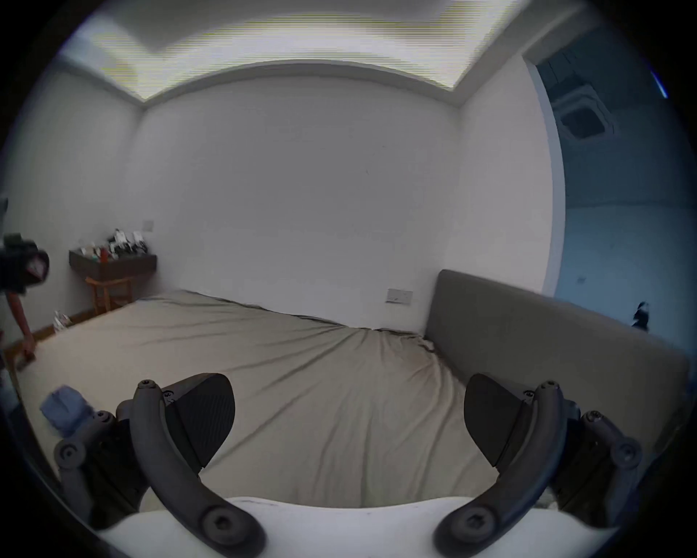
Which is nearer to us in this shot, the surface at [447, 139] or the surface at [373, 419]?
Should be the surface at [373, 419].
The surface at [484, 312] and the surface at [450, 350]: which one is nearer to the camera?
The surface at [484, 312], I think.
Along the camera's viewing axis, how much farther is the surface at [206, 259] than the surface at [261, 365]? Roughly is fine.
21in more distance.
